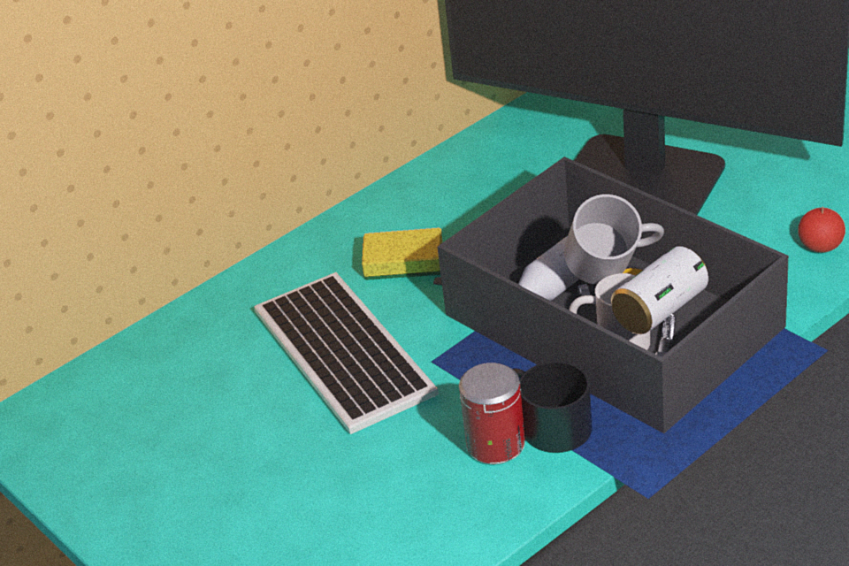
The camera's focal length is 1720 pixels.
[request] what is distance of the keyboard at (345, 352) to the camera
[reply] In camera coordinates, the keyboard at (345, 352) has a depth of 7.6 ft.
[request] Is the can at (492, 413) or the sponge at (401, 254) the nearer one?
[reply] Between the can at (492, 413) and the sponge at (401, 254), the lens is nearest to the can.
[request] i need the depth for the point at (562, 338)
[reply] The camera sees the point at (562, 338) at a depth of 7.2 ft.
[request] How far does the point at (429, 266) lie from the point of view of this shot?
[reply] The z-distance from the camera to the point at (429, 266) is 8.0 ft.
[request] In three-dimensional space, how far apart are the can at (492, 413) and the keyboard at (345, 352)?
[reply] The can at (492, 413) and the keyboard at (345, 352) sit about 1.0 ft from each other.
